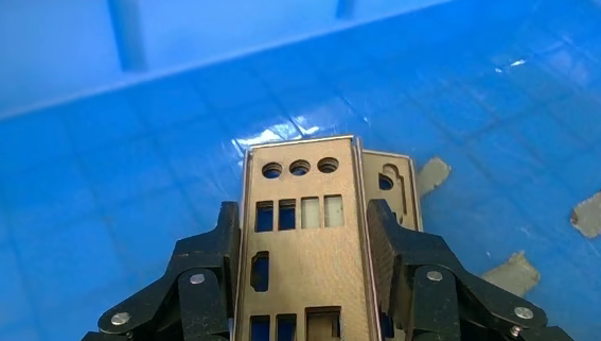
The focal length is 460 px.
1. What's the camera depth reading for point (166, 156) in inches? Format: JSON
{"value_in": 10.6}
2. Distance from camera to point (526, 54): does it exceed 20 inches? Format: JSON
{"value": false}
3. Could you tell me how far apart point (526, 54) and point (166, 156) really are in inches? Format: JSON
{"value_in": 11.4}
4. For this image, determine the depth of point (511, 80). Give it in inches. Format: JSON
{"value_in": 14.0}
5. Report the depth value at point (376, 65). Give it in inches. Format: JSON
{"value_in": 13.8}
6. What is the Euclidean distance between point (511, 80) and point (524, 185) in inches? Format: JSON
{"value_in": 4.1}
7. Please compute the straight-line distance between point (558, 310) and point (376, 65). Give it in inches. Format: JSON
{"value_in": 7.9}
